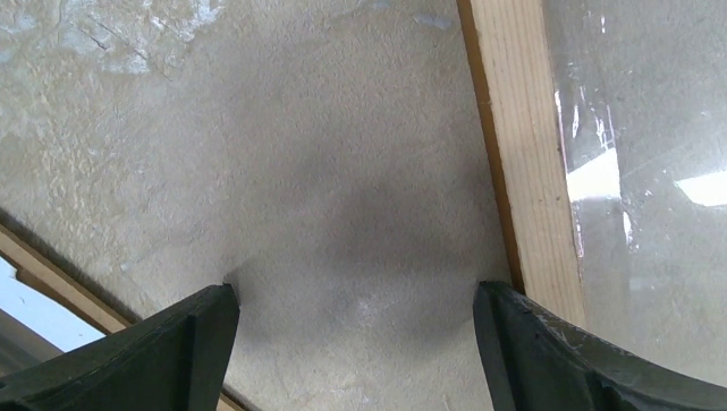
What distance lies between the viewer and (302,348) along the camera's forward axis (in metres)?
0.16

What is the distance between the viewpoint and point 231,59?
127mm

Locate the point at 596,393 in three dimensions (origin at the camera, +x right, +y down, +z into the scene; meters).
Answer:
(0.036, 0.029, 0.073)

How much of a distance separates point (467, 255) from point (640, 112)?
0.06m

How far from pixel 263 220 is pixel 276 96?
0.118 feet

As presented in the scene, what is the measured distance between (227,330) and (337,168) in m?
0.06

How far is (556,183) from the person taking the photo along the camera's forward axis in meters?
0.13

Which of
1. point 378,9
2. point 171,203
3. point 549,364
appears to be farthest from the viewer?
point 171,203

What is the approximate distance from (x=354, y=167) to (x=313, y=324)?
2.13 inches

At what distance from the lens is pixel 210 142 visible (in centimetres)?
13.6

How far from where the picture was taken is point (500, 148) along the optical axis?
128 millimetres

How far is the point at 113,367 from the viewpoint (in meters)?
0.08

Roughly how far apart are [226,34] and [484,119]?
7.0 cm

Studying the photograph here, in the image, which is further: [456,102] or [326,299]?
[326,299]

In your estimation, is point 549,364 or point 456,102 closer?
point 549,364

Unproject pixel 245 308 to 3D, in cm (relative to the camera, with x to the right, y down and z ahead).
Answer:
(-3.7, 3.3, 15.5)

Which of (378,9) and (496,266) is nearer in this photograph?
(378,9)

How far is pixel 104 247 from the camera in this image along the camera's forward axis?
14.9 centimetres

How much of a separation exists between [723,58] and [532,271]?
0.245 feet

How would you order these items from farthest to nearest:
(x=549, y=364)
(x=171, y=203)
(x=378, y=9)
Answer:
(x=171, y=203), (x=378, y=9), (x=549, y=364)

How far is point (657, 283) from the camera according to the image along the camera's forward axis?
0.15m

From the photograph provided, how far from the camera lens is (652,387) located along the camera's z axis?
2.71 inches

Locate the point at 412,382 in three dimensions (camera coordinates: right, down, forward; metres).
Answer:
(0.017, 0.060, 0.163)
